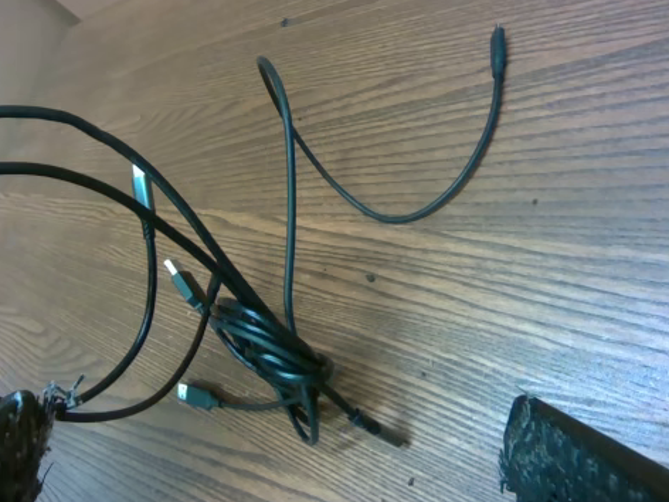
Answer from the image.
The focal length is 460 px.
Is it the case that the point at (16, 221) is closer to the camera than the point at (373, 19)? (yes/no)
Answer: no
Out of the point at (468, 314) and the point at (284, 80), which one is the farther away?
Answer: point at (284, 80)
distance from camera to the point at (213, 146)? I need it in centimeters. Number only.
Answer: 44.8
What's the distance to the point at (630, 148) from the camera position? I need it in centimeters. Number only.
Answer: 24.9
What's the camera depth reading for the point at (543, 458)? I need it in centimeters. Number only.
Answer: 8.6
